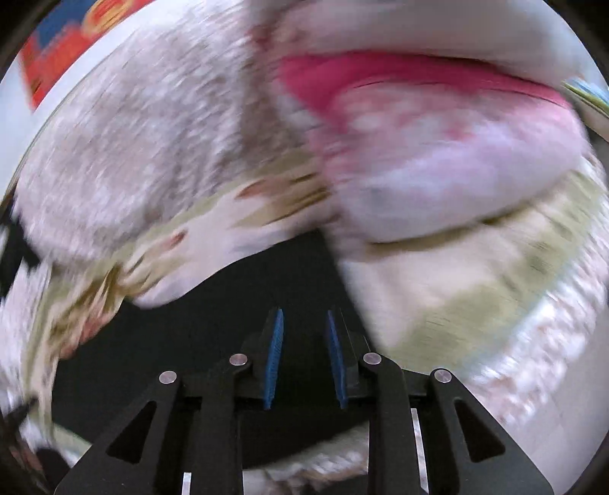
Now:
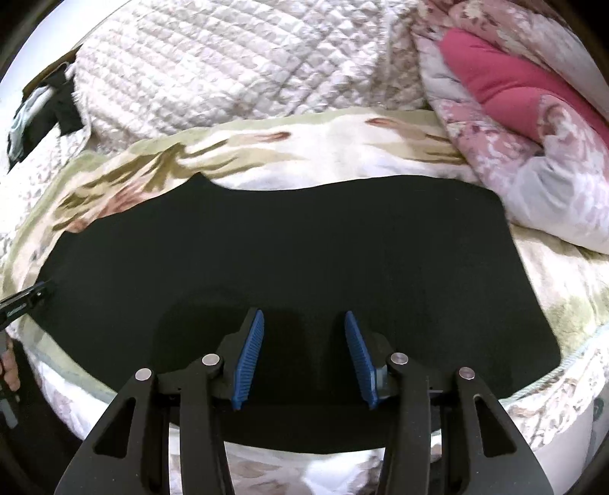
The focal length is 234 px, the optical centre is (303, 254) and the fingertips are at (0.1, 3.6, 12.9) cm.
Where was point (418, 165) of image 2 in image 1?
[276, 227]
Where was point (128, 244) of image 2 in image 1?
[102, 361]
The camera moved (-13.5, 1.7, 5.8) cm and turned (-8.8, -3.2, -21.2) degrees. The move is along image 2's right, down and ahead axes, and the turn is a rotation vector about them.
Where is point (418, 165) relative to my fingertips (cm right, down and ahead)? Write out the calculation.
In image 1: (276, 227)
Lens distortion: too large to triangulate
Estimated depth: about 23.7 cm
Right of the camera: about 13.6 cm
Down from the camera: about -10.5 cm
From the fingertips = (right, down, depth) - fingertips = (13.6, -10.5, 23.7) - (0.1, 3.6, 12.9) = (13.5, -14.1, 10.8) cm
Is that point where the fingertips would close? no
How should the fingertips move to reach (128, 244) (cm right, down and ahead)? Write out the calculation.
In image 1: (102, 361)
Lens distortion: too large to triangulate
Estimated depth: about 19.5 cm
Right of the camera: about -18.3 cm
Down from the camera: about -1.1 cm
From the fingertips = (right, down, depth) - fingertips = (-18.3, -1.1, 19.5) - (0.1, 3.6, 12.9) = (-18.4, -4.7, 6.6) cm
Is that point where the fingertips would close? no
